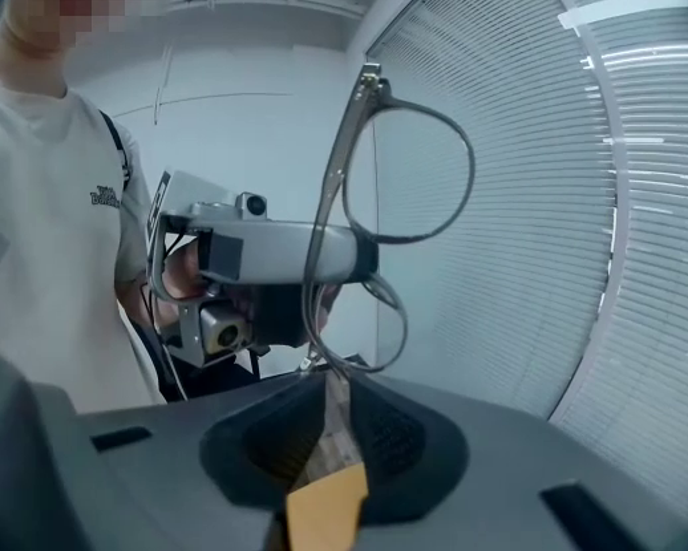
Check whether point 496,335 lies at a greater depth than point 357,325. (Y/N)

N

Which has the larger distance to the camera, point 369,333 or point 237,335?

point 369,333

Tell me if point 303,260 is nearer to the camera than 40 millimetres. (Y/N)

N

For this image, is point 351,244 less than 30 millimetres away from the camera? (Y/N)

N

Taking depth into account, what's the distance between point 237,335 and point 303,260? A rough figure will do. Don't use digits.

ninety-eight millimetres

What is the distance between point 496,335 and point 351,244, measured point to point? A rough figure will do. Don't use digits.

seven hundred eighty-six millimetres

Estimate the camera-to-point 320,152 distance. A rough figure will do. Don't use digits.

one thousand one hundred eighty-one millimetres

